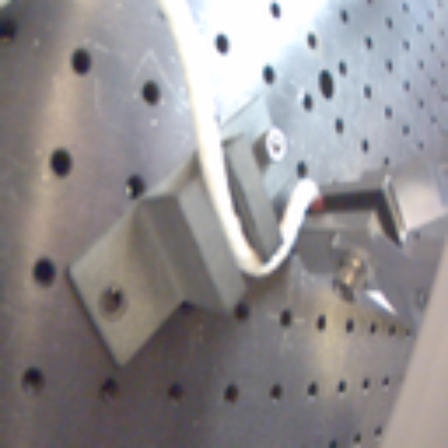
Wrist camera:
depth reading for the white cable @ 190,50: 0.083 m.
